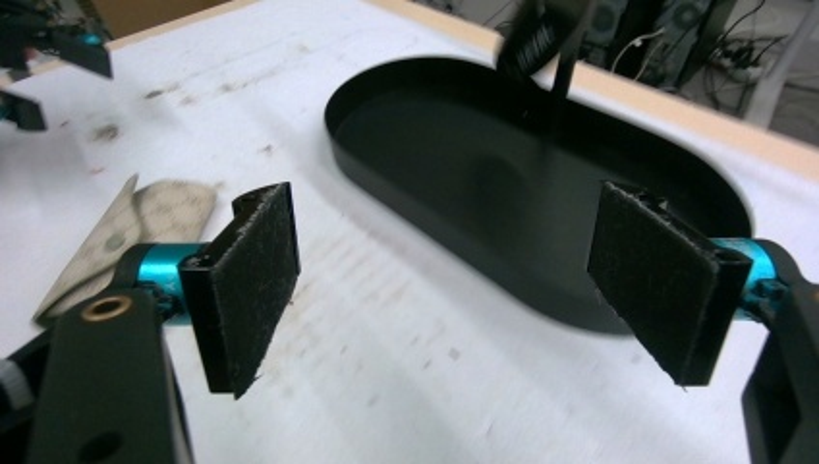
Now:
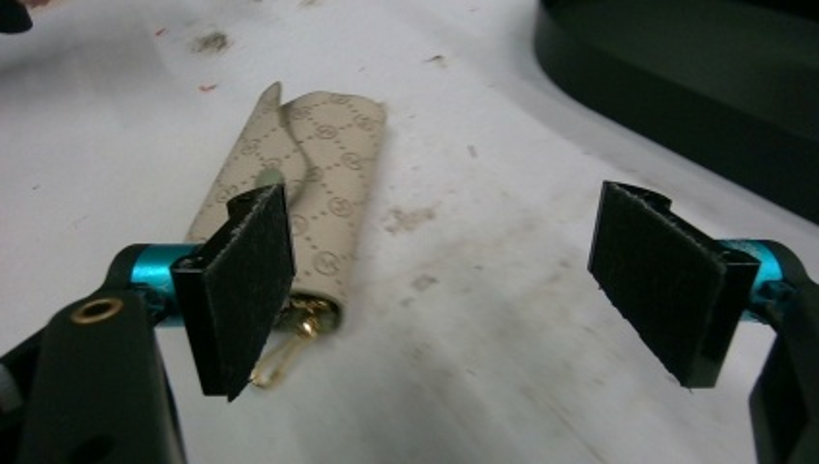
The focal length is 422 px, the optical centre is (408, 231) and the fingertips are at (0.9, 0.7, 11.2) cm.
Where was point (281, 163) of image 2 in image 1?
[125, 231]
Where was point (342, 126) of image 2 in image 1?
[176, 205]
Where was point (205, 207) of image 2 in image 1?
[73, 262]
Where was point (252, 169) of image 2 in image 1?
[107, 235]
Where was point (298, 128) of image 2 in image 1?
[144, 207]
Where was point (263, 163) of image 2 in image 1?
[114, 231]
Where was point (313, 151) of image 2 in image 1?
[151, 223]
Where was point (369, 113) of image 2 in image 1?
[198, 194]
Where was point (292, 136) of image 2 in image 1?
[138, 212]
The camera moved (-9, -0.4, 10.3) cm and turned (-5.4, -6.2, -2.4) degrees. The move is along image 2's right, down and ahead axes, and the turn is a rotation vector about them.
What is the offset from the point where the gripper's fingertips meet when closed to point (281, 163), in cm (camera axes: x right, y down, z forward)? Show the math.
In image 1: (125, 231)
Lens distortion: small
With the camera's turn undone = (125, 231) rotated by (5.4, 6.2, 2.4) degrees = (187, 182)
Shift in x = 187 - 281 = -94 px
Pixels from centre = 187 - 408 = -221 px
Depth = (focal length * move right - pixels from centre * move ahead) / shift = (422 * (-9) - (-221) * 10.3) / (-94) = (-3798 - (-2276.3)) / (-94) = -1521.7 / (-94) = 16.2 cm
Right of the camera = (x - centre x) * depth / focal length = (281 - 408) * 16.2 / 422 = -4.9 cm
Down from the camera = (y - centre y) * depth / focal length = (163 - 231) * 16.2 / 422 = -2.6 cm
From the fingertips = (right, down, depth) - fingertips = (-4.9, -2.6, 16.2) - (0.9, 0.7, 11.2) = (-5.8, -3.3, 5.0) cm
Would the fingertips close on that exact spot? no
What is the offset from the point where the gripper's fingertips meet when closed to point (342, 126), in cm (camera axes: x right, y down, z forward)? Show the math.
In image 1: (176, 205)
Lens distortion: small
With the camera's turn undone = (176, 205) rotated by (5.4, 6.2, 2.4) degrees = (232, 159)
Shift in x = 232 - 342 = -110 px
Pixels from centre = 232 - 408 = -176 px
Depth = (focal length * move right - pixels from centre * move ahead) / shift = (422 * (-9) - (-176) * 10.3) / (-110) = (-3798 - (-1812.8)) / (-110) = -1985.2 / (-110) = 18.0 cm
Right of the camera = (x - centre x) * depth / focal length = (342 - 408) * 18.0 / 422 = -2.8 cm
Down from the camera = (y - centre y) * depth / focal length = (126 - 231) * 18.0 / 422 = -4.5 cm
From the fingertips = (right, down, depth) - fingertips = (-2.8, -4.5, 18.0) - (0.9, 0.7, 11.2) = (-3.7, -5.2, 6.8) cm
Would the fingertips close on that exact spot? no
